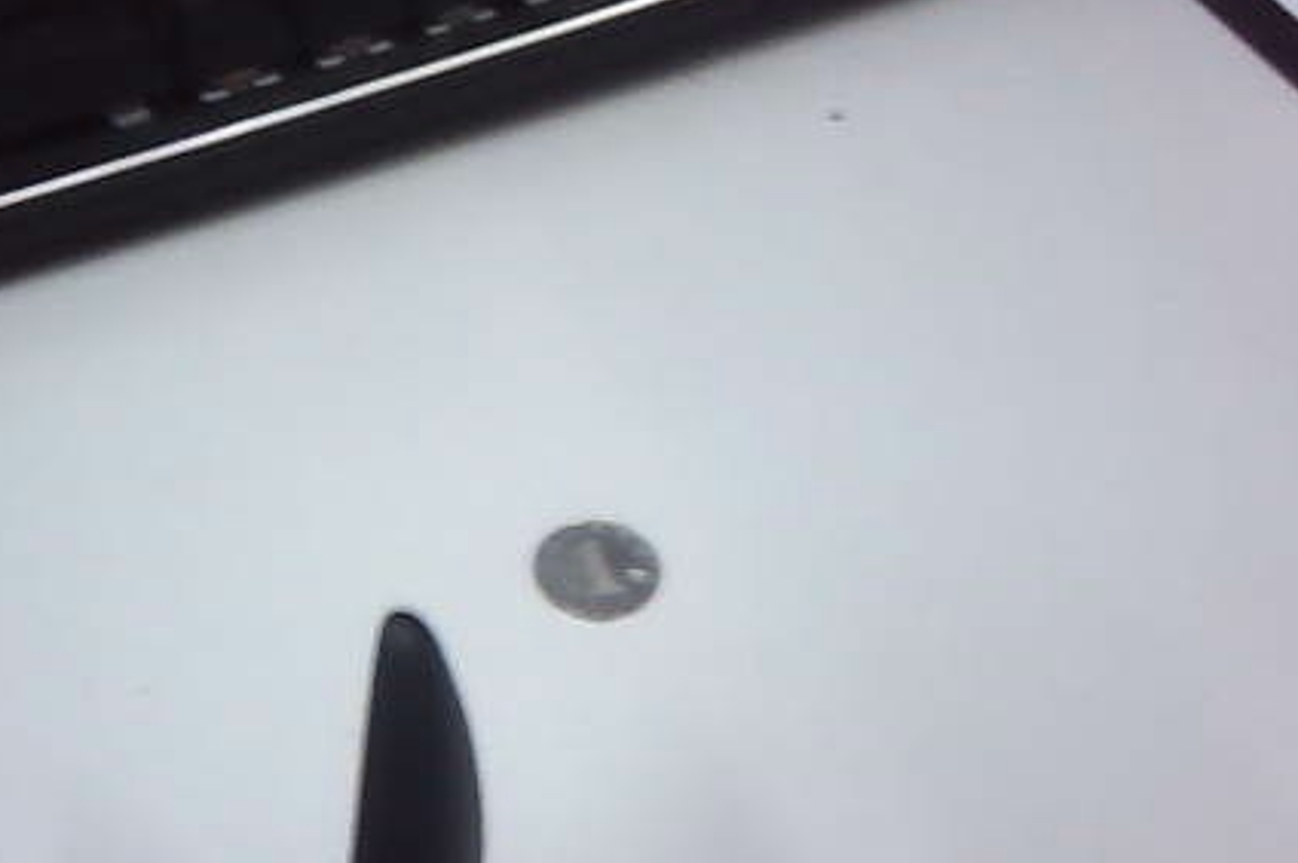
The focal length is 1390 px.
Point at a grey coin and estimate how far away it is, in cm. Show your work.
Position in the image: (601, 567)
Opposite edges: (557, 530), (637, 610)
Size in pixels = √((637 - 557)² + (610 - 530)²) = 113 px
Real size ≈ 1.8 cm
Depth = focal length × real size / size in pixels = 1390 × 1.8 / 113 = 22.1 cm
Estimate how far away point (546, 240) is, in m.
0.265
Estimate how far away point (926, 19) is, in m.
0.334
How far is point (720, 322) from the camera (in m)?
0.250
